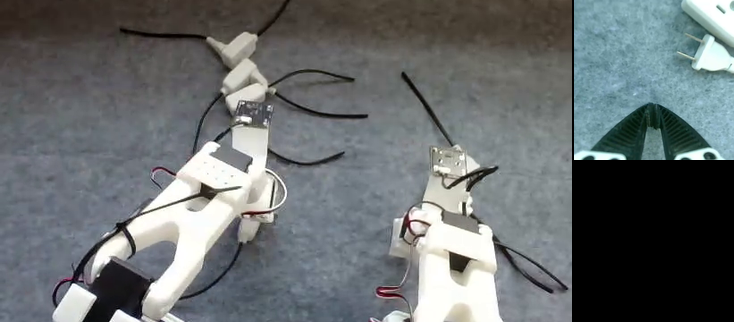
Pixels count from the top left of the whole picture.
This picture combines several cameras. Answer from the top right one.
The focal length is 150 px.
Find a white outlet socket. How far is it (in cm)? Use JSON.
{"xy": [728, 18], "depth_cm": 8.6}
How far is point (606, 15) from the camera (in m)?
0.102
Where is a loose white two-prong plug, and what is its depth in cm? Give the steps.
Location: (712, 56)
Edges: (711, 70), (715, 41)
Apparent size = √((715 − 711)² + (70 − 41)²) = 29 px
Physical size ≈ 2.0 cm
Distance = focal length × physical size ÷ apparent size = 150 × 2.0 ÷ 29 = 10.3 cm
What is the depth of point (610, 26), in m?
0.104
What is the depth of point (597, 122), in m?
0.123
